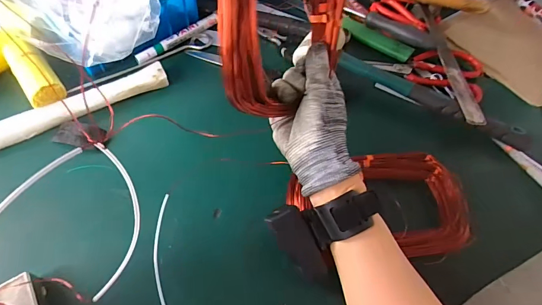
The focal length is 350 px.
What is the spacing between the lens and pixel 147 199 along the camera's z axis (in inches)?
15.36

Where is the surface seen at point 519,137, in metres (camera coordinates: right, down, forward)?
(0.280, -0.017, 0.427)

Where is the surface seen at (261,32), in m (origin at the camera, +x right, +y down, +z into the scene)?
(-0.016, -0.177, 0.522)

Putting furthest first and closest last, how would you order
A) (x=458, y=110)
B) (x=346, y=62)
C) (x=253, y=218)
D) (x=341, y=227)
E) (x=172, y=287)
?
(x=346, y=62), (x=458, y=110), (x=253, y=218), (x=172, y=287), (x=341, y=227)

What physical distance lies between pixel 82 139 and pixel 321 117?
29.3 centimetres

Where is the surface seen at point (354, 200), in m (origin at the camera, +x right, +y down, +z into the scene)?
(0.071, 0.042, 0.313)

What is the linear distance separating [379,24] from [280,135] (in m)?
0.262

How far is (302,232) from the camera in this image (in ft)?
1.077

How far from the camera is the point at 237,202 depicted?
1.300 feet

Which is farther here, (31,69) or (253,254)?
(31,69)

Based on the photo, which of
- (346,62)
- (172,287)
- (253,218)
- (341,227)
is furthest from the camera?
(346,62)

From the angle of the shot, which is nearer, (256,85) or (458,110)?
(256,85)

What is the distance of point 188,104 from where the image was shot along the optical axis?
47.0 centimetres

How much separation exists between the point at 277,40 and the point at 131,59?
212 millimetres

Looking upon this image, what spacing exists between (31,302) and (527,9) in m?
0.725

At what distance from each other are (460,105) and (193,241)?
0.343 meters

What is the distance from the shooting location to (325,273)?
13.16 inches

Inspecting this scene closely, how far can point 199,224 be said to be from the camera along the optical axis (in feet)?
1.259

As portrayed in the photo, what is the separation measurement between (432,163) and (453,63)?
0.489 feet

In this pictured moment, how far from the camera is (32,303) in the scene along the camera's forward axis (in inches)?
12.18

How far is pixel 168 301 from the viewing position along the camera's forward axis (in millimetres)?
341

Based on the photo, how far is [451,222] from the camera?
1.208 ft

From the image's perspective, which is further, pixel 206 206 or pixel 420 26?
pixel 420 26
